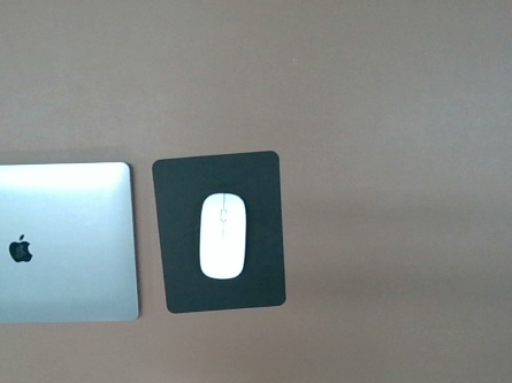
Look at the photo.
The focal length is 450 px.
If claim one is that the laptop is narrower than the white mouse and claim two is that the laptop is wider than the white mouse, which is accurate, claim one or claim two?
claim two

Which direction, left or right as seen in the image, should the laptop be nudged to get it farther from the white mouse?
left

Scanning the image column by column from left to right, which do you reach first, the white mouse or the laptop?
the laptop

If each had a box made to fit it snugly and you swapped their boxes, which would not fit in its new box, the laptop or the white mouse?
the laptop

